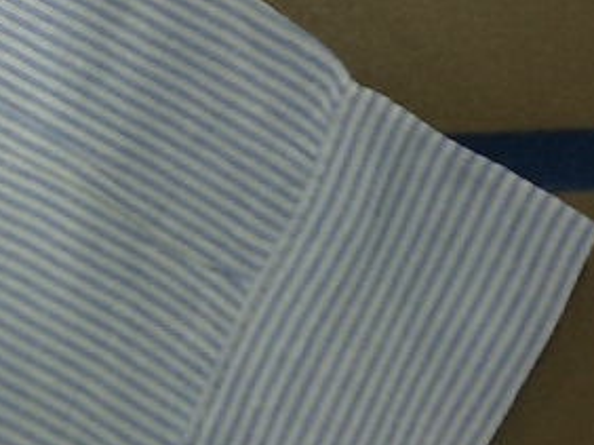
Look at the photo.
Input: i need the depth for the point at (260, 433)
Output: About 15.7 cm
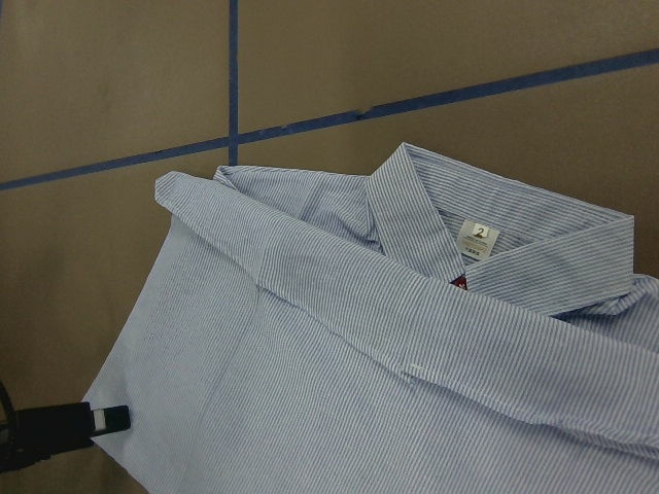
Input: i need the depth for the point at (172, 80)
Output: About 48.0 cm
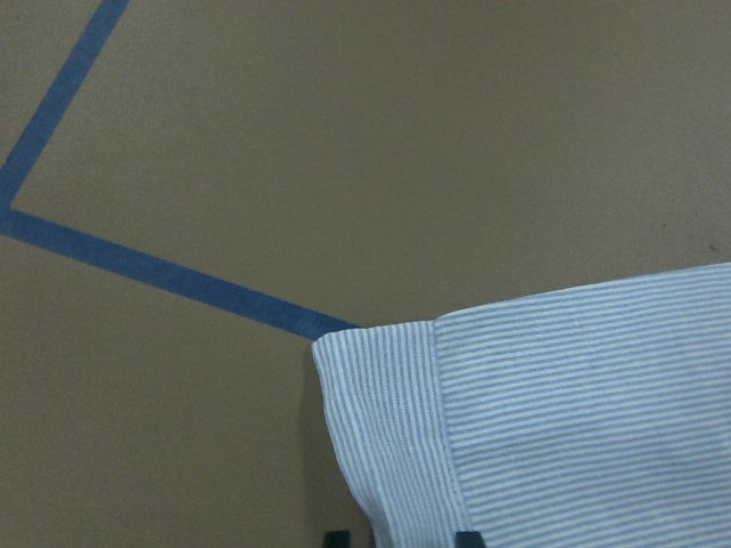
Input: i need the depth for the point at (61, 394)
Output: About 16.5 cm
